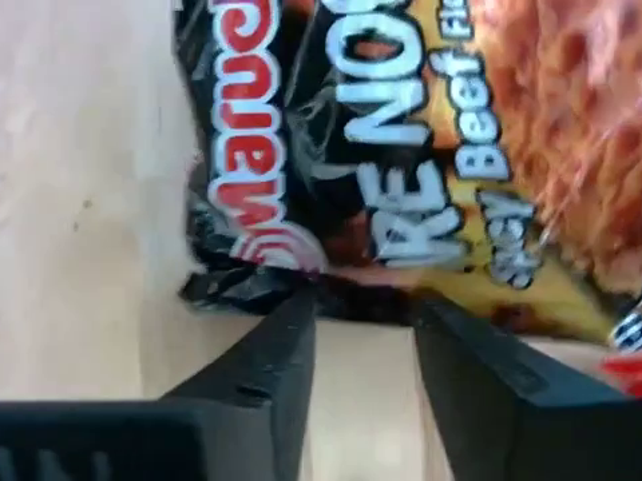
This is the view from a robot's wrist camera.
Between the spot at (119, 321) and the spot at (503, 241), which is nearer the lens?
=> The spot at (503, 241).
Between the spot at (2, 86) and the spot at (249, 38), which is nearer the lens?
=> The spot at (249, 38).
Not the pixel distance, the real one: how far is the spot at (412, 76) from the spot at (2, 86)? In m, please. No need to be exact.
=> About 0.11m.
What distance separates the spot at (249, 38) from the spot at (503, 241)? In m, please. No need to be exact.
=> About 0.07m.
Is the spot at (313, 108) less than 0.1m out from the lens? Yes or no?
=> Yes.
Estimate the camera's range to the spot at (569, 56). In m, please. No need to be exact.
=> About 0.08m.
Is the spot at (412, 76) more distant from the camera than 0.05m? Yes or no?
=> Yes.
